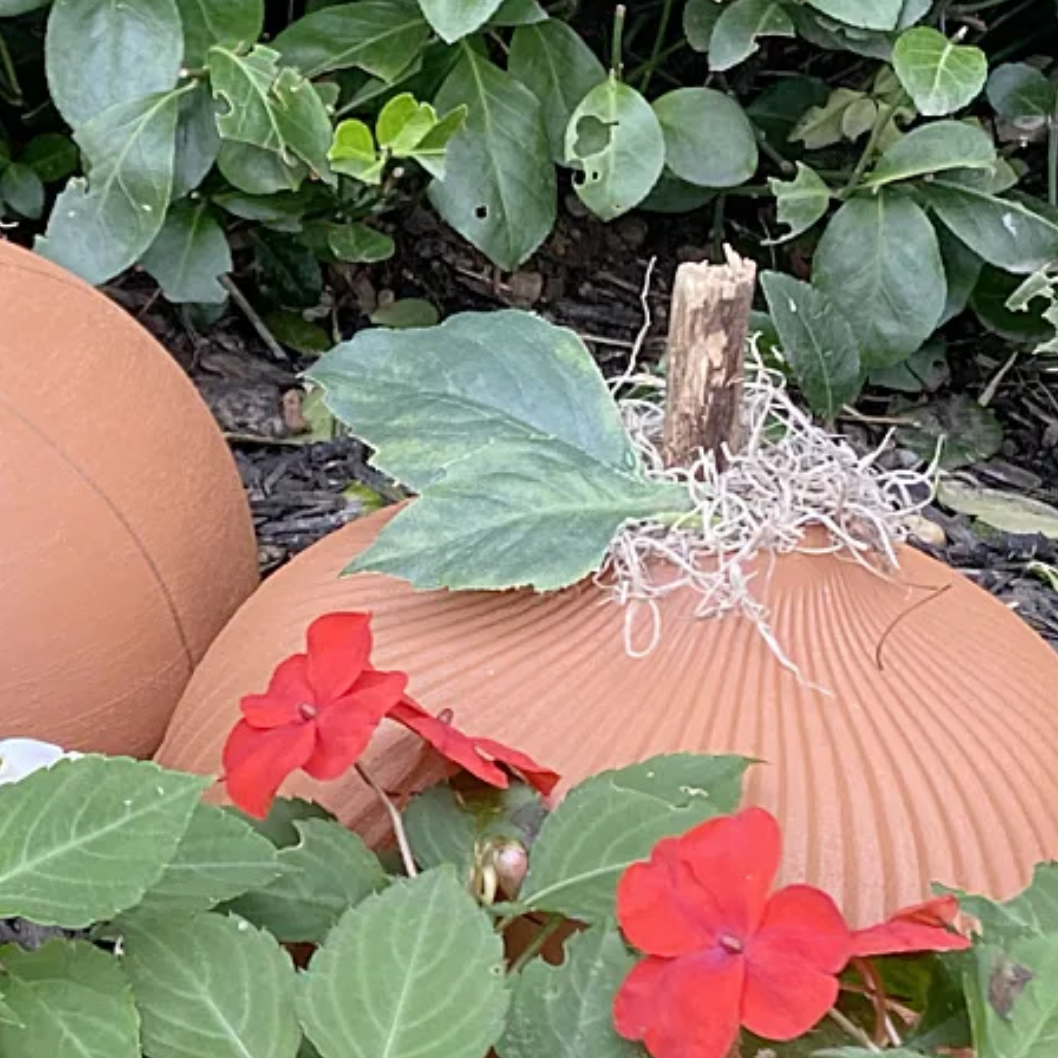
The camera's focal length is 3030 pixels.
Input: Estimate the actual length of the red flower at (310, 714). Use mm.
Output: 51 mm
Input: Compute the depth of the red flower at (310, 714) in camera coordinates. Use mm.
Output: 676 mm
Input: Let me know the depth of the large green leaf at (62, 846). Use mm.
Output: 595 mm
